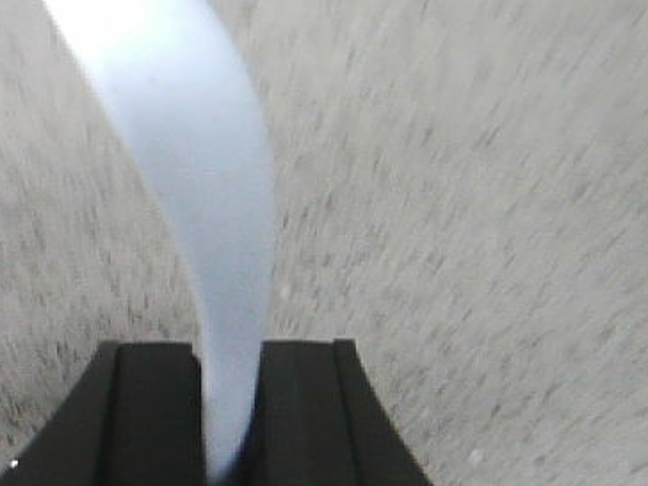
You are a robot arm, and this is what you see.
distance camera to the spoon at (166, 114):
3.8 in
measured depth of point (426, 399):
11.9 in
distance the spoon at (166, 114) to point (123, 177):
8.3 in
